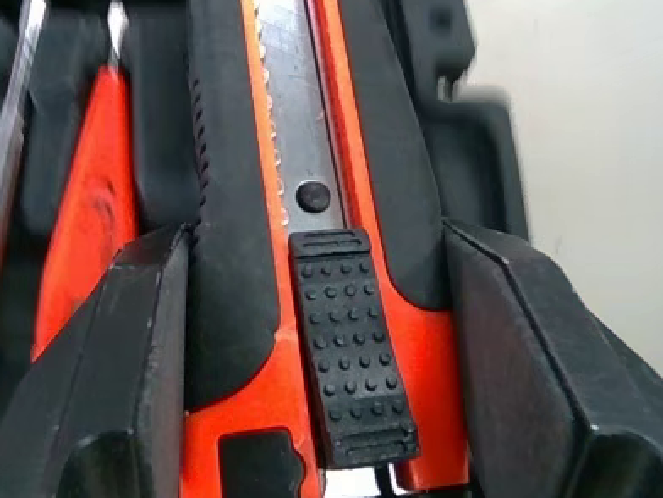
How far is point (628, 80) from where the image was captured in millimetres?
150

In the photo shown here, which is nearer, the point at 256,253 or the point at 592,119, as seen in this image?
the point at 256,253

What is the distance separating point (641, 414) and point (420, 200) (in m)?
0.05

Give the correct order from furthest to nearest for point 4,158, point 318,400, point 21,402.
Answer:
point 4,158
point 318,400
point 21,402

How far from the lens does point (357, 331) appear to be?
3.67 inches

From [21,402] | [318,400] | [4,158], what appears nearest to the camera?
[21,402]

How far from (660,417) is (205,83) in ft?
0.27

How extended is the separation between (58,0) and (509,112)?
102 millimetres

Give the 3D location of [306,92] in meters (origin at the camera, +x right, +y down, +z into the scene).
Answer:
(-0.004, -0.028, 0.119)

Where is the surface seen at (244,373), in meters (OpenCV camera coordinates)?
(-0.012, 0.017, 0.090)

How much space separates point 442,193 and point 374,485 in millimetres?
50

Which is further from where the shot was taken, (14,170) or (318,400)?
(14,170)

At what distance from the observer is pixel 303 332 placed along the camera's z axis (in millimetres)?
94

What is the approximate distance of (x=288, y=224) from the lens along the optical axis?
0.346 ft

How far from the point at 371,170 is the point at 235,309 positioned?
0.104 feet

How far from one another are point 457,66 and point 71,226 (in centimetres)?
7.9

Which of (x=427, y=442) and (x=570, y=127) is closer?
(x=427, y=442)

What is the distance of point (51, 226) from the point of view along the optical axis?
0.400 feet

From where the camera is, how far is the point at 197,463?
8.6 cm

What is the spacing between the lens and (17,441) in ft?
0.19

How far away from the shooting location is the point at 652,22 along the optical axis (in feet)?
0.52

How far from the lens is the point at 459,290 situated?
0.314 ft

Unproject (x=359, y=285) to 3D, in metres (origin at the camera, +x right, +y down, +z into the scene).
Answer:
(0.004, 0.005, 0.097)
